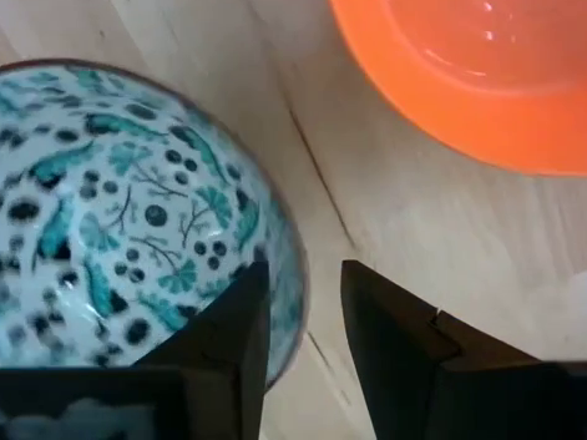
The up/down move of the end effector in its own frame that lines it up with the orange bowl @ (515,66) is 2.2 inches up.
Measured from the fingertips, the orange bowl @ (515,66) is 3.4 inches away.
